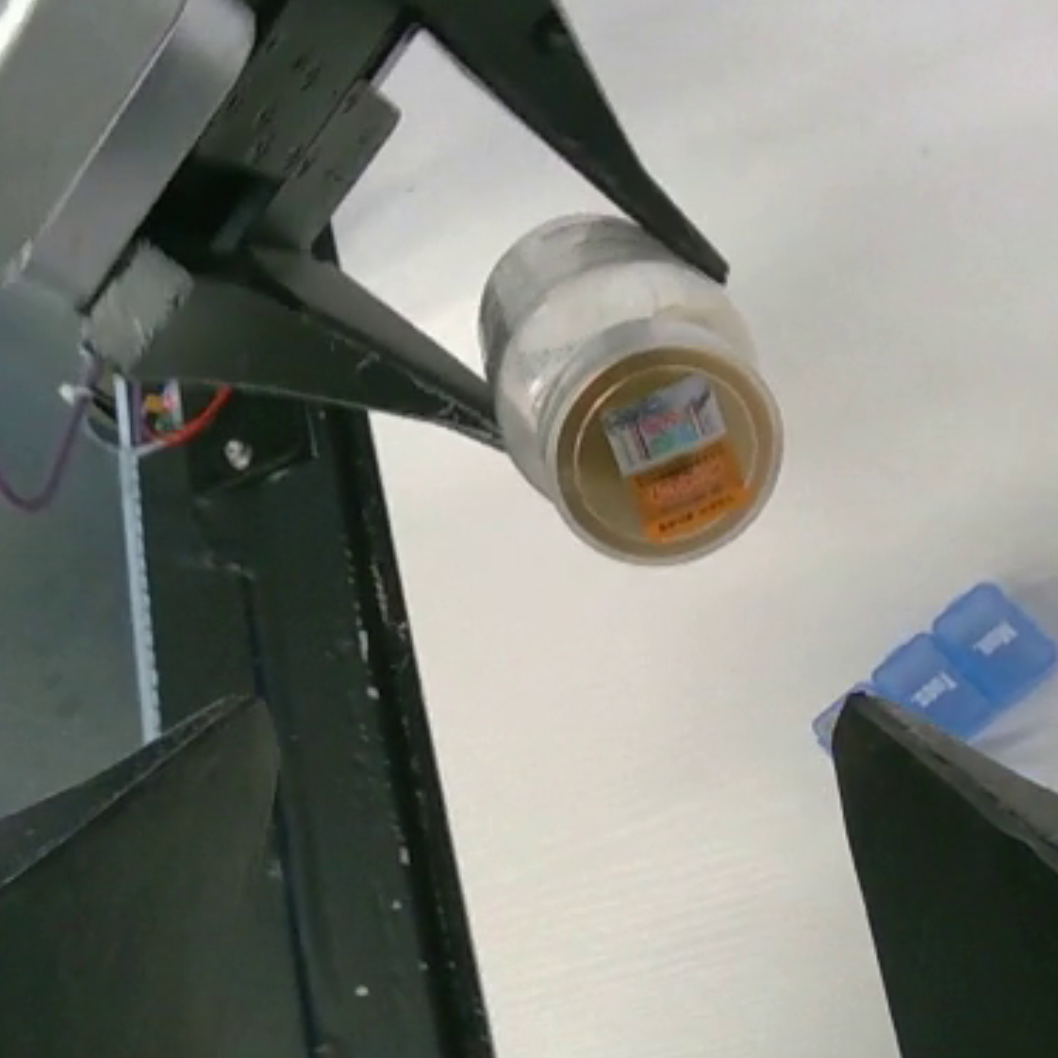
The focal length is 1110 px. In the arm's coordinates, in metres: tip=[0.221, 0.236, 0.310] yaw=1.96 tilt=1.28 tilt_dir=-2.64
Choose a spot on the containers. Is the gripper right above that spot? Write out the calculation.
Containers: at (943, 663)
Spot straight below the gripper: (836, 913)
Offset right in the picture ≈ 0.048 m
Offset up in the picture ≈ 0.084 m
Picture right, in the arm's axes = (cos(yaw), sin(yaw)) = (cos(1.96), sin(1.96)) = (-0.379, 0.925)
Picture up, in the arm's axes = (-sin(yaw), cos(yaw)) = (-0.925, -0.379)
Move = offset right * picture right + offset up * picture up = 0.048 * (-0.379, 0.925) + 0.084 * (-0.925, -0.379) = (-0.096, 0.013) m
Target = tip + move = (0.221, 0.236) + (-0.096, 0.013) = (0.125, 0.249) m
Length of the move = sqrt((-0.096)^2 + 0.013^2) = 0.097 m
Lined up (within 0.02 m)? 0.097 >= 0.02, so no
